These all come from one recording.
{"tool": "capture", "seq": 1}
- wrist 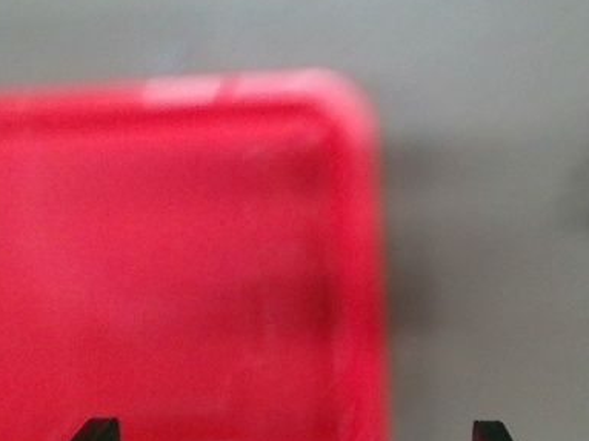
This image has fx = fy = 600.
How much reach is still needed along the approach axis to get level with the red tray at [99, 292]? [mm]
about 213 mm
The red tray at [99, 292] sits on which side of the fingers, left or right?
left
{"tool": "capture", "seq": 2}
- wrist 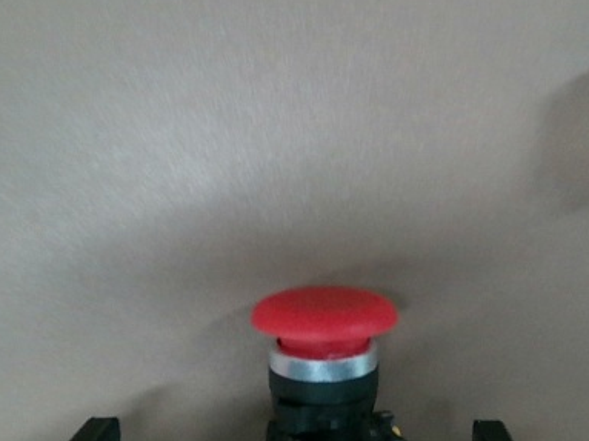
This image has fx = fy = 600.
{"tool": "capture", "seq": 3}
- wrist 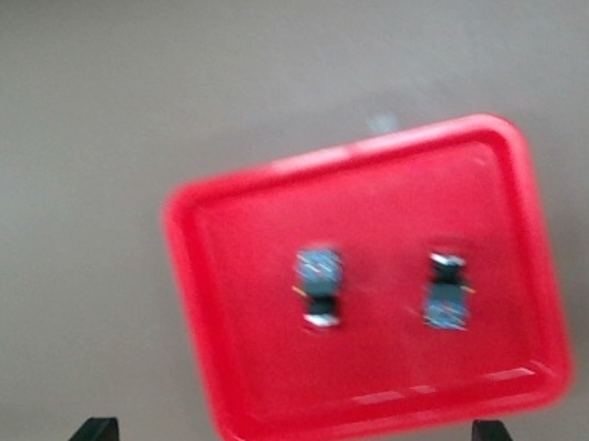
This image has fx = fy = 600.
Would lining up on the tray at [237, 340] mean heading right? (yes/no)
no
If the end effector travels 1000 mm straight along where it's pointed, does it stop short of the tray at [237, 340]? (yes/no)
no
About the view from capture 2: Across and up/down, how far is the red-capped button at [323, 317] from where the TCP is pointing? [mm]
right by 7 mm; up by 34 mm
